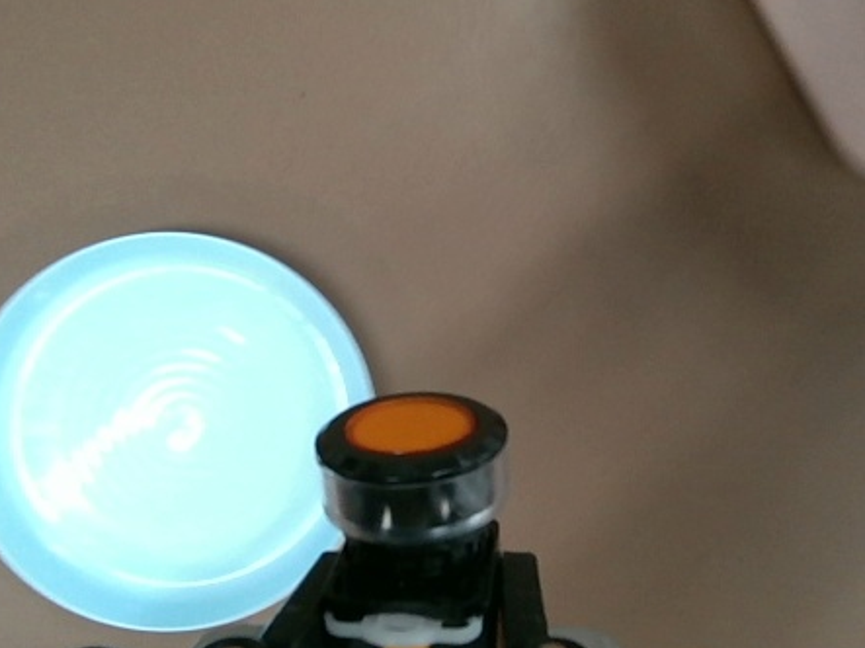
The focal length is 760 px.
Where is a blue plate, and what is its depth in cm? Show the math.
Location: (129, 444)
Opposite edges: (110, 625), (202, 236)
Size in pixels = sqrt((202 - 110)^2 + (625 - 236)^2) = 400 px
True size ≈ 18.4 cm
Depth = focal length * true size / size in pixels = 760 * 18.4 / 400 = 35.0 cm
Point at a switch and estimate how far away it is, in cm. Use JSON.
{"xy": [412, 510], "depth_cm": 12.4}
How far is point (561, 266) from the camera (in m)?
0.39
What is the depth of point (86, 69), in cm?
35.1
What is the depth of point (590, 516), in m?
0.40
